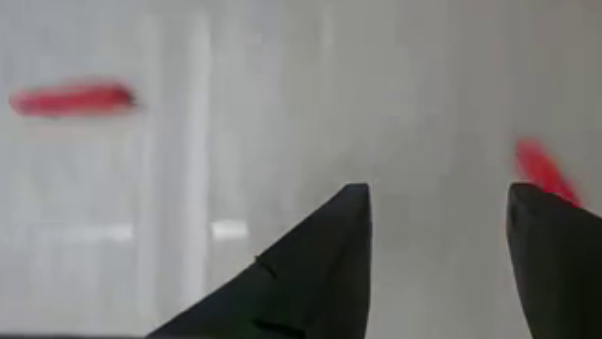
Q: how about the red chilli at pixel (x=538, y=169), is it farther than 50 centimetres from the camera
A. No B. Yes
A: A
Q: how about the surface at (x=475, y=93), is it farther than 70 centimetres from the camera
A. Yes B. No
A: B
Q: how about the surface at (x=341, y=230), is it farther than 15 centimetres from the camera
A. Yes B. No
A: B
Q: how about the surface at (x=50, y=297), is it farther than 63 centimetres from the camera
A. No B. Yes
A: A
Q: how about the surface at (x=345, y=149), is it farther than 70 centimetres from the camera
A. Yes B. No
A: B
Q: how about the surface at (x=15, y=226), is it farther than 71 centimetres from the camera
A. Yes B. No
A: B
